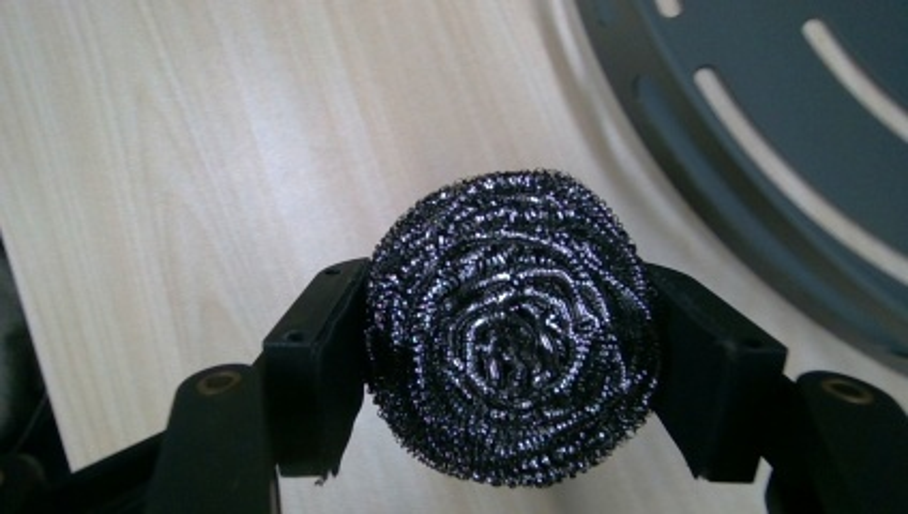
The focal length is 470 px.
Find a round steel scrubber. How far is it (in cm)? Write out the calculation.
Position in the image: (512, 335)
Endpoints: (512, 172), (512, 485)
Span in pixels = 485 − 172 = 313 px
Real span ≈ 4.7 cm
Depth = focal length × real span / span in pixels = 470 × 4.7 / 313 = 7.1 cm
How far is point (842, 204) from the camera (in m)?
0.157
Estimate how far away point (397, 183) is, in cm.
17.0
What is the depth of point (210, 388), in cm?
6.3
